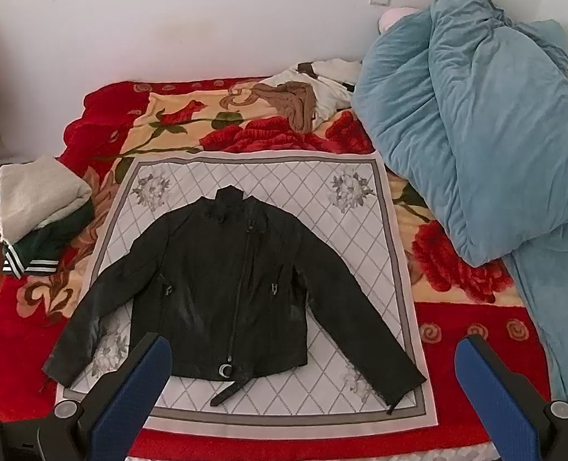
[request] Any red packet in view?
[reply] no
[request] What's the camera's distance to the point at column 524, row 370? Report lengths in centimetres. Round it.
[reply] 62 cm
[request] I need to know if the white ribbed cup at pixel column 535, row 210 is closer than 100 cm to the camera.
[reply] no white ribbed cup in this image
[request] Give me the depth of the bed at pixel column 482, row 322. Report lengths in centimetres. Round it.
[reply] 71 cm
[request] Is the point at column 553, row 90 less than 30 cm from the camera?
[reply] no
[request] For this image, determine the depth of the sleeve cuff at pixel column 407, row 386. Report lengths in centimetres. Round it.
[reply] 62 cm
